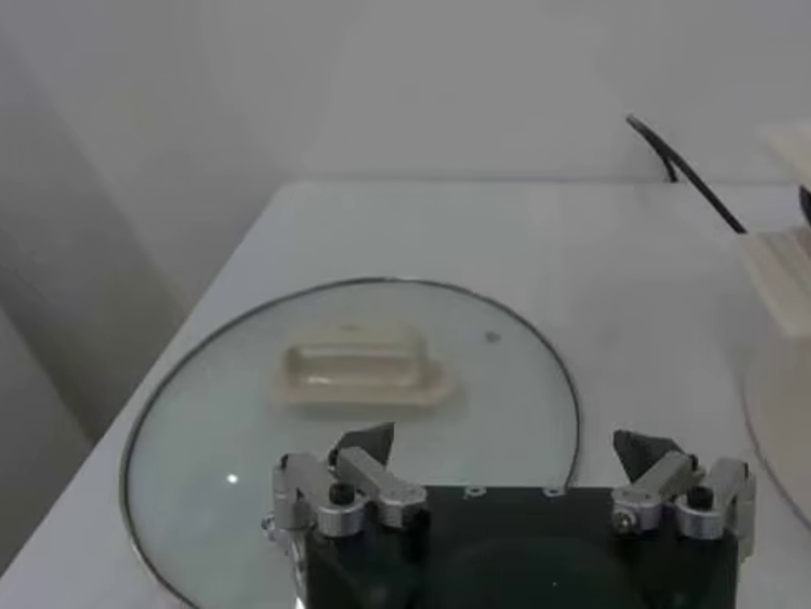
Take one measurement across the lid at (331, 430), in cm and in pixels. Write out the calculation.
True size ≈ 27.3 cm
Edge pixels: (126, 521), (542, 337)
Size in the image = √((542 - 126)² + (521 - 337)²) = 455 px
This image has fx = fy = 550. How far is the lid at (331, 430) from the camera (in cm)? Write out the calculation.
Distance = focal length · true size / size in the image = 550 · 27.3 / 455 = 33.0 cm
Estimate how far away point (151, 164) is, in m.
0.60
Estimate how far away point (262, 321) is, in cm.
41.0
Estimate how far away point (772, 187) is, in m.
0.62
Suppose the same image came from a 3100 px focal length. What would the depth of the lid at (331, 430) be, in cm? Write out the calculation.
Distance = focal length · true size / size in the image = 3100 · 27.3 / 455 = 186.0 cm
